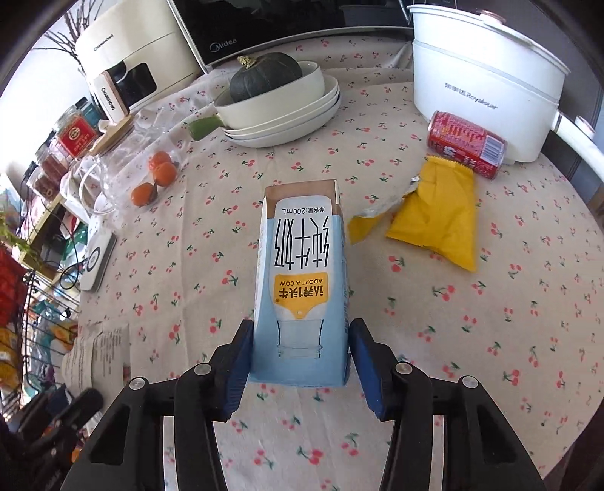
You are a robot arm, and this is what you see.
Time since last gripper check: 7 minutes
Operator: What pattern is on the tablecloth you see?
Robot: It has small red cherry-like motifs with green leaves scattered over a pale background.
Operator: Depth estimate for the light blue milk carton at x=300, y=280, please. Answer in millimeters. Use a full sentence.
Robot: The light blue milk carton at x=300, y=280 is at a depth of 108 millimetres.
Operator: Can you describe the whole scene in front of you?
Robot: I'm looking at a cloth-covered table with a drink carton between my gripper's fingers. Behind it are a yellow packet, a red can, a white pot and a stack of bowls with a dark squash on top. Jars and other household items are crowded along the left side.
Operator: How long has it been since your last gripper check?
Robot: 7 minutes
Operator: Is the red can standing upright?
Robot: No, the red can is lying on its side.
